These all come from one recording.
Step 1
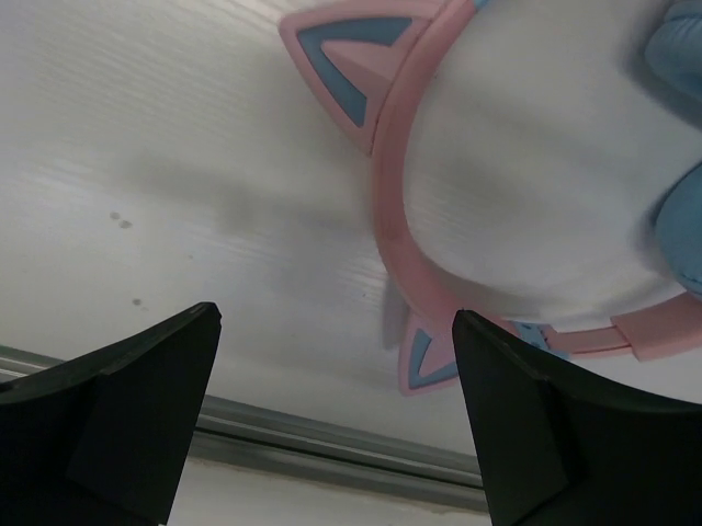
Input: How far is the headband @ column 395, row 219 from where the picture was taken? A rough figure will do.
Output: 0.17 meters
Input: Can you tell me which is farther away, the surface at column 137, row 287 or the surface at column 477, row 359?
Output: the surface at column 137, row 287
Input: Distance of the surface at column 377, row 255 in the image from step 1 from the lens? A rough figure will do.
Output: 0.20 meters
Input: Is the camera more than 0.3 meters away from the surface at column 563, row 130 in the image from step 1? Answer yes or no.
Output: no
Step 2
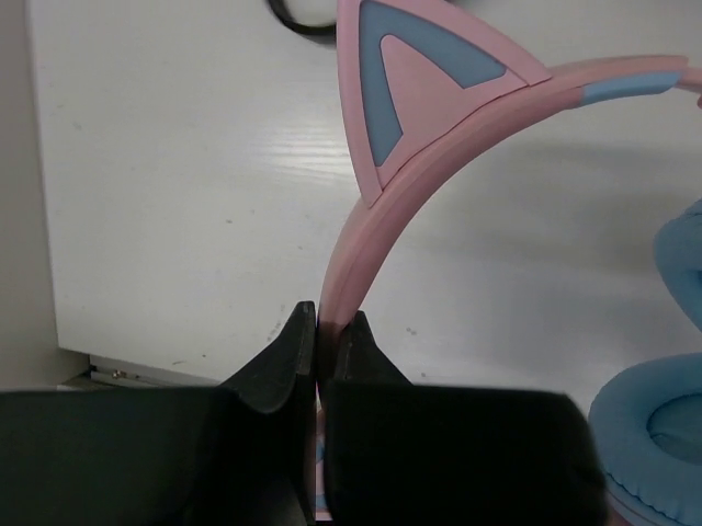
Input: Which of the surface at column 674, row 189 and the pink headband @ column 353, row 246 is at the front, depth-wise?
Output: the pink headband @ column 353, row 246
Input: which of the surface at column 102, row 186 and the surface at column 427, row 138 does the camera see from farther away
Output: the surface at column 102, row 186
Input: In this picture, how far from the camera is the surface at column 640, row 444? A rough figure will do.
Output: 0.16 meters
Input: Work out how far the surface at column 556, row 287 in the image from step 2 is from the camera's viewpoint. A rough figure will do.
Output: 0.33 meters
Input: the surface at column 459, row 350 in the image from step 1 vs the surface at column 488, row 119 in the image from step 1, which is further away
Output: the surface at column 488, row 119 in the image from step 1
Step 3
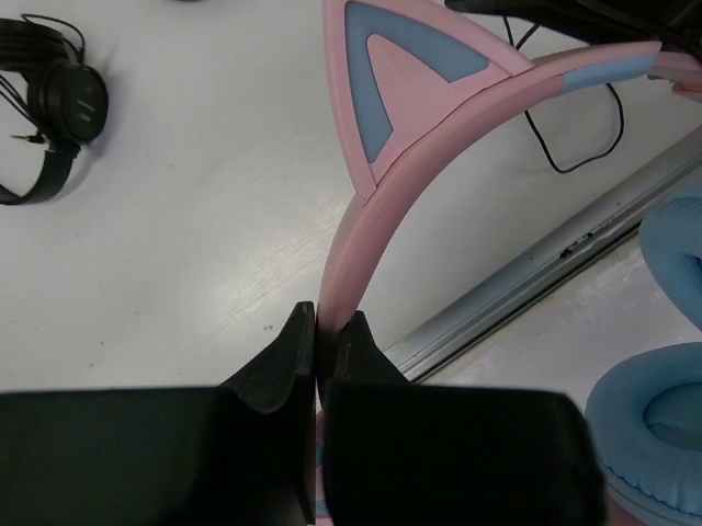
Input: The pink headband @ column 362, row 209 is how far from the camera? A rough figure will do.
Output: 0.12 meters
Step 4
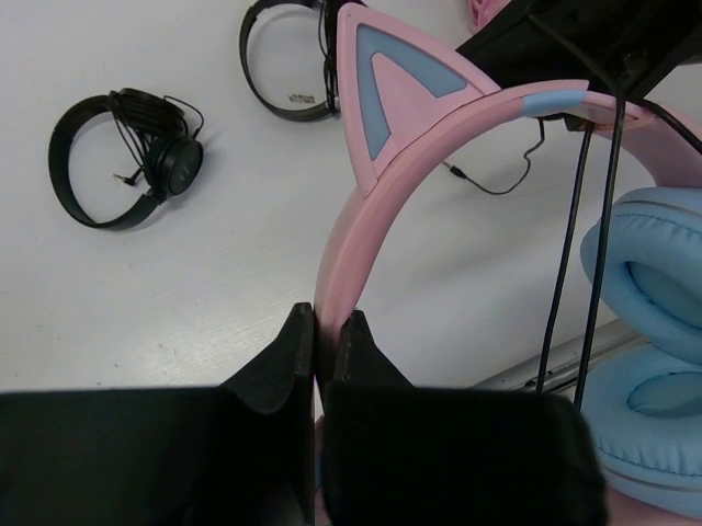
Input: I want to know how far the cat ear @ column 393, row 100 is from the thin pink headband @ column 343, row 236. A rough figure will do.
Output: 0.04 meters
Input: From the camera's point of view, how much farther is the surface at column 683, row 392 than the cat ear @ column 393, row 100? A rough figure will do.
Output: 0.05 meters
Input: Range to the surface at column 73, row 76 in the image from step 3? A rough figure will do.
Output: 0.36 meters
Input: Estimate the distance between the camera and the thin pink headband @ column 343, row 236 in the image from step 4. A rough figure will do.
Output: 0.12 meters
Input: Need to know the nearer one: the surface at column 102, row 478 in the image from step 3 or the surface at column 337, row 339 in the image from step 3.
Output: the surface at column 102, row 478 in the image from step 3
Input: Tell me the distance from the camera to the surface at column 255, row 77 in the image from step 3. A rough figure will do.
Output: 0.39 meters
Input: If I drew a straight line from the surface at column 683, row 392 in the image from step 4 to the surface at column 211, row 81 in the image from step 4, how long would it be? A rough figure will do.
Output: 0.54 meters
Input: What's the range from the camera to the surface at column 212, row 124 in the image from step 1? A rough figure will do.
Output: 0.17 meters
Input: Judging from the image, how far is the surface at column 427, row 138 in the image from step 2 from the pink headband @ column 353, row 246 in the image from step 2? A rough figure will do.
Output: 0.03 meters
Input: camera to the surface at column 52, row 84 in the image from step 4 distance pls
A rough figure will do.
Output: 0.51 meters
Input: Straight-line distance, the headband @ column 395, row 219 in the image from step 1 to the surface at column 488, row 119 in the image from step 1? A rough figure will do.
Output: 0.06 meters
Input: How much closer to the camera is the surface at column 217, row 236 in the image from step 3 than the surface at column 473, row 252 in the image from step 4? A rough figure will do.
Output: 0.08 meters
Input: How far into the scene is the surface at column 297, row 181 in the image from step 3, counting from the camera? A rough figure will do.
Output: 0.40 meters
